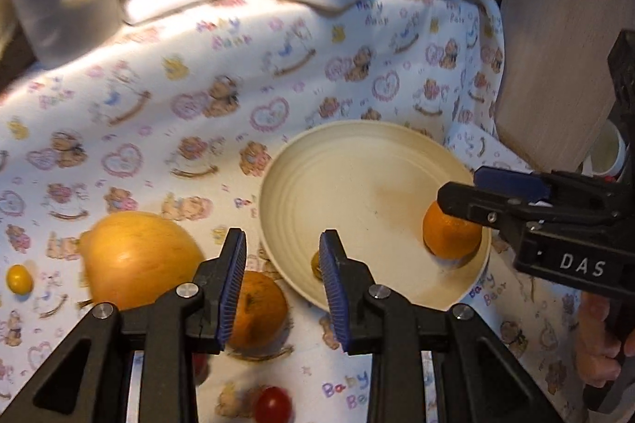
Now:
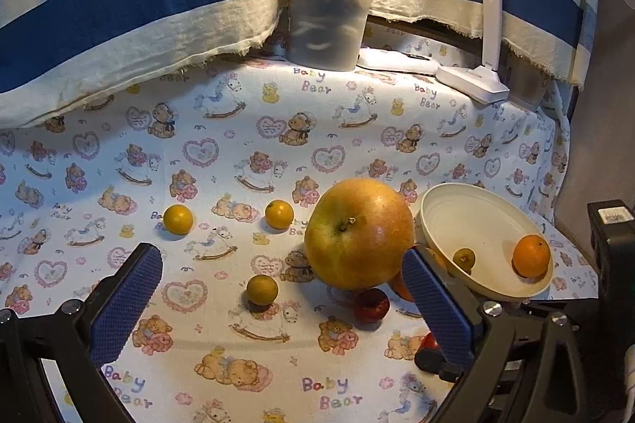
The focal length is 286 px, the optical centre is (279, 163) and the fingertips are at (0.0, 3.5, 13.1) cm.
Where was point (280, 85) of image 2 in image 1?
[21, 115]
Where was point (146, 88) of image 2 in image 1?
out of view
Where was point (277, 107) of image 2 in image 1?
[33, 139]
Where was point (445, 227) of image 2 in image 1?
[312, 199]
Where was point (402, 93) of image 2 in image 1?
[176, 45]
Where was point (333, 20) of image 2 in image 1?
[50, 0]
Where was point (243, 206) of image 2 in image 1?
[69, 241]
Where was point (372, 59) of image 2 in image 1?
[139, 11]
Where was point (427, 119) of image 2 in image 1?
[236, 63]
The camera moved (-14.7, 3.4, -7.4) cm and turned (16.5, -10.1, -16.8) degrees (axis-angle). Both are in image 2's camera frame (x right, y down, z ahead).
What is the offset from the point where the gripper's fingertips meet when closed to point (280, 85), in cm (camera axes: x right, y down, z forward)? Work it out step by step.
Same point in image 1: (21, 115)
Lens distortion: too large to triangulate
Estimated depth ≈ 25.4 cm
Right of the camera ≈ 0.1 cm
Down from the camera ≈ -7.1 cm
Offset = (right, down, depth) − fingertips = (0.1, -7.1, 25.4) − (0.0, 3.5, 13.1) = (0.1, -10.6, 12.3) cm
Would the fingertips close on that exact spot? no
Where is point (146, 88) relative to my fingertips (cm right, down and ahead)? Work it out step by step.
Same point in image 1: out of view, so can't triangulate
Estimated depth ≈ 24.0 cm
Right of the camera ≈ -12.5 cm
Down from the camera ≈ -7.0 cm
Offset = (right, down, depth) − fingertips = (-12.5, -7.0, 24.0) − (0.0, 3.5, 13.1) = (-12.5, -10.5, 10.9) cm
Would the fingertips close on that exact spot? no
